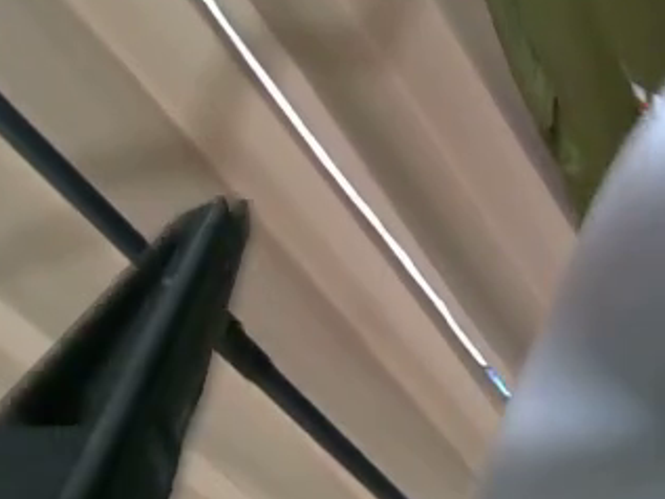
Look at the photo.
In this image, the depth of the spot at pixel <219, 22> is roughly 652 mm.
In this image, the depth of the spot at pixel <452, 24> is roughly 699 mm.
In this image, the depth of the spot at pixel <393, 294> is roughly 885 mm.
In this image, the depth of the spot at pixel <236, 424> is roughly 1003 mm.
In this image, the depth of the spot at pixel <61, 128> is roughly 697 mm.
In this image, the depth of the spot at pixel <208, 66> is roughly 673 mm.
